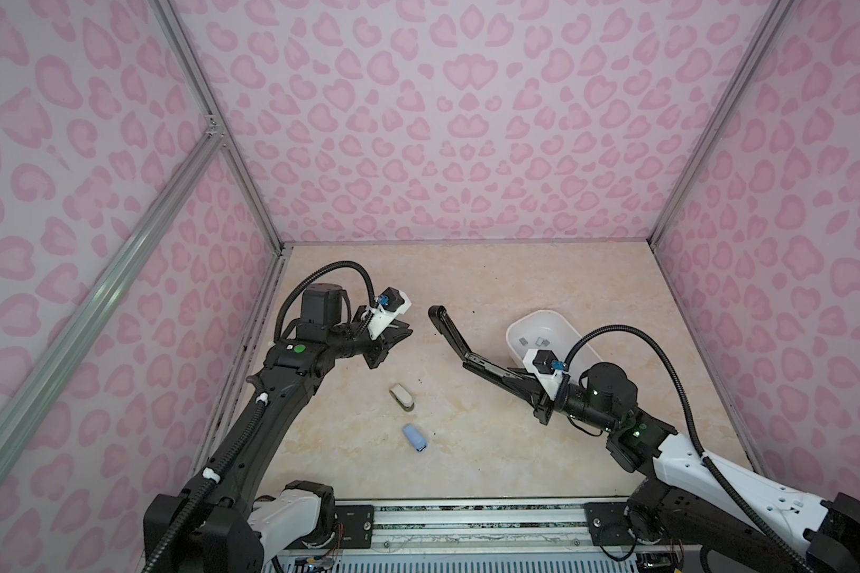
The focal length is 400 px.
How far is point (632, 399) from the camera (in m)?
0.603
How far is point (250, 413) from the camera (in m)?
0.482
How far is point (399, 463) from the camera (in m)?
0.831
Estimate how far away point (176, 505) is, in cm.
39.4
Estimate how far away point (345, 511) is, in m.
0.761
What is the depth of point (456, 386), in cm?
93.9
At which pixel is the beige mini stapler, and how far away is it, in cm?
(398, 391), 89.6 cm
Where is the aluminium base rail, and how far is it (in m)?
(432, 529), 0.759 m
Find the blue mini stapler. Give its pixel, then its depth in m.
(418, 442), 0.821 m
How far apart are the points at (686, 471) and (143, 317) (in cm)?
93.7
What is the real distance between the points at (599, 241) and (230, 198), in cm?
107.3
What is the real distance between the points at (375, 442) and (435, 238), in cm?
63.8
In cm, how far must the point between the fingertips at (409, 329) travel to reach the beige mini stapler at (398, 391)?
20.2
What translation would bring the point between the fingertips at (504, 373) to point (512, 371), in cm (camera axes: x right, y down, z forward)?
1.4, -0.6, -1.0
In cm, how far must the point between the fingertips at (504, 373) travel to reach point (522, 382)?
5.3
